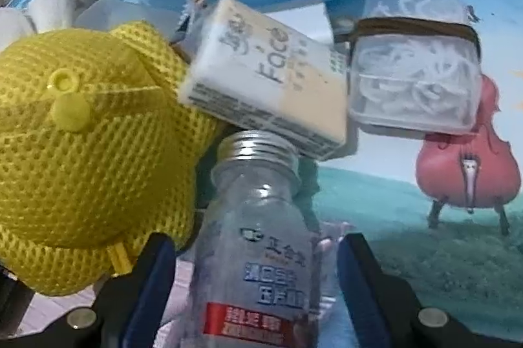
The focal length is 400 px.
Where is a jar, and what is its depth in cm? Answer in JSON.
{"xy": [252, 298], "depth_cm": 10.7}
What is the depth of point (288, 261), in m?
0.12
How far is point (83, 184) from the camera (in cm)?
11.1
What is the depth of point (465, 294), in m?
0.12
